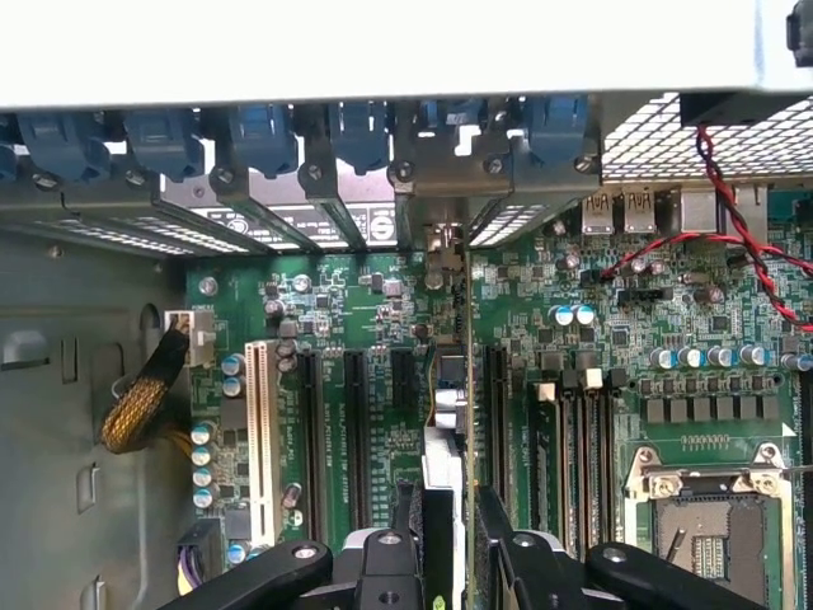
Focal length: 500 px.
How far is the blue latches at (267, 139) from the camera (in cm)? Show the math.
Real size ≈ 1.2 cm
Edges: (235, 146), (293, 135)
Size in pixels = sqrt((293 - 235)^2 + (146 - 135)^2) = 59 px
Depth = focal length * real size / size in pixels = 500 * 1.2 / 59 = 10.2 cm
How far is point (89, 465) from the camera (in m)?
0.162
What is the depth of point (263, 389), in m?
0.209
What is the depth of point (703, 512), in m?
0.222
